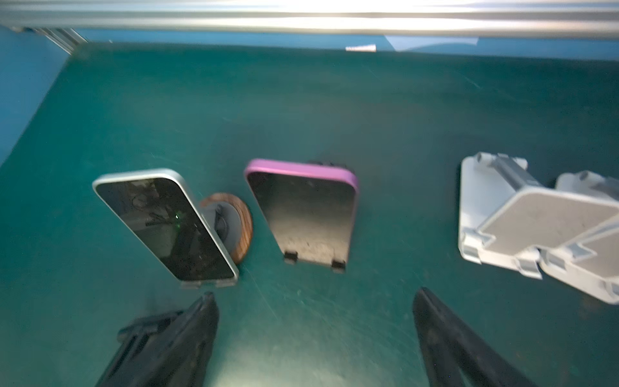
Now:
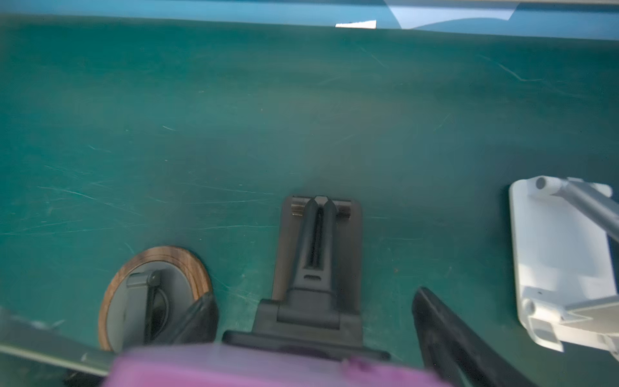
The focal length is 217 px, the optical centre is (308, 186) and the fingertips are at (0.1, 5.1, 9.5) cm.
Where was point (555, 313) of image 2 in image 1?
[478, 240]
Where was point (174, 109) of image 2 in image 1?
[231, 107]
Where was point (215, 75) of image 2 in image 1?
[260, 84]
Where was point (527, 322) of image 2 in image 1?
[461, 247]
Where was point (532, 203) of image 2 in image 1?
[475, 174]
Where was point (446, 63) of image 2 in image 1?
[426, 76]
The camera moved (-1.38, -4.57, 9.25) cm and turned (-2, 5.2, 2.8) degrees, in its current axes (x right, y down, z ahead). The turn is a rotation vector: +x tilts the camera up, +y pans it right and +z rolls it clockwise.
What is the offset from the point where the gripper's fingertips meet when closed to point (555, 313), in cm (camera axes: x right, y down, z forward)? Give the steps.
Same point in image 1: (478, 240)
Lens distortion: small
With the camera's turn undone = (478, 240) rotated by (2, -5.2, -2.8) degrees = (449, 222)
Shift in x = 449 - 555 = -106 px
Pixels from centre = 449 - 308 = 141 px
Depth = (focal length * move right - pixels from centre * move ahead) / shift = (217 * (-1.38) - 141 * 9.25) / (-106) = (-299.46 - 1304.25) / (-106) = -1603.71 / (-106) = 15.1 cm
Right of the camera ~ 17.1 cm
Down from the camera ~ 8.3 cm
From the fingertips = (right, down, depth) - fingertips = (17.1, 8.3, 15.1) - (0.1, 5.1, 9.5) = (17.0, 3.2, 5.6) cm
Would closing now pinch that exact spot? no
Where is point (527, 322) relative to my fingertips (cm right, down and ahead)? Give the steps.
Same point in image 1: (461, 247)
Lens distortion: small
With the camera's turn undone = (461, 247) rotated by (2, -5.2, -2.8) degrees = (435, 229)
Shift in y = 229 - 322 = -93 px
Pixels from centre = 229 - 186 = 43 px
Depth = (focal length * move down - pixels from centre * move ahead) / shift = (217 * (-4.57) - 43 * 9.25) / (-93) = (-991.69 - 397.75) / (-93) = -1389.44 / (-93) = 14.9 cm
Right of the camera ~ 15.0 cm
Down from the camera ~ 8.8 cm
From the fingertips = (right, down, depth) - fingertips = (15.0, 8.8, 14.9) - (0.1, 5.1, 9.5) = (14.9, 3.7, 5.4) cm
Would closing now pinch that exact spot? no
